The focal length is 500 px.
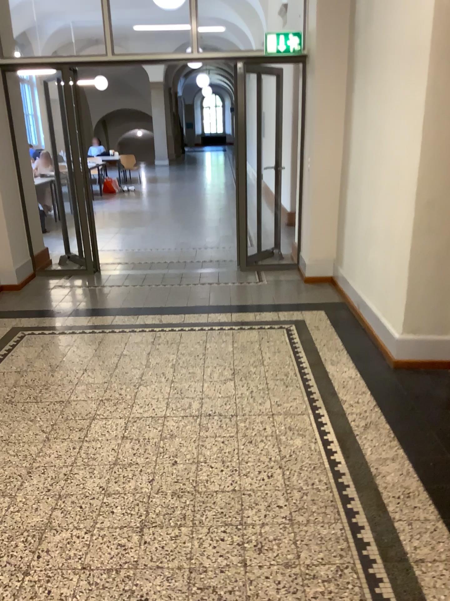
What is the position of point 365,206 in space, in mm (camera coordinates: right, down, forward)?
(1127, -694, 3969)

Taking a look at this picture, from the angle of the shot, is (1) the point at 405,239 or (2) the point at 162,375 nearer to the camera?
(1) the point at 405,239

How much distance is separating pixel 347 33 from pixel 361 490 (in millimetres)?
3921

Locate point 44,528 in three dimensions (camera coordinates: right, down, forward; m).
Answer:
(-0.73, 0.95, 2.03)

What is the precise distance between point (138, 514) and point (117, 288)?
3.09 m

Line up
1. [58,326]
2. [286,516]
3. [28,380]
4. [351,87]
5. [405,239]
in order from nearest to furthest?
1. [286,516]
2. [405,239]
3. [28,380]
4. [58,326]
5. [351,87]

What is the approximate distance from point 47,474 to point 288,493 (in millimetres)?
1126

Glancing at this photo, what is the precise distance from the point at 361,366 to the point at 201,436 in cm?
127

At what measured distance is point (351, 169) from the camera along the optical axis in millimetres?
4508

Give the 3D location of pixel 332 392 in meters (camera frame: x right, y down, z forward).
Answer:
(0.65, 0.59, 3.00)

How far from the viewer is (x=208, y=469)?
2.36m

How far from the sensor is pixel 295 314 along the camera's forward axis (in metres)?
4.27

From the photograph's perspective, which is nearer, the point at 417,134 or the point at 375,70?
the point at 417,134

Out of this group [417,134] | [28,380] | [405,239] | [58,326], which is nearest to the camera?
[417,134]

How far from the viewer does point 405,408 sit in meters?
2.79

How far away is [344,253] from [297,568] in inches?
132

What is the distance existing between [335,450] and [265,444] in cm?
35

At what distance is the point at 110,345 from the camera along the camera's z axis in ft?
12.3

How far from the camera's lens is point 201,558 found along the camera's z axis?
6.14 feet

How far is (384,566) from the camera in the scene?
5.98 feet

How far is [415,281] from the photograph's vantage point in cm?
310

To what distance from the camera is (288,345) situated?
3682mm

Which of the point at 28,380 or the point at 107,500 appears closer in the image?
the point at 107,500
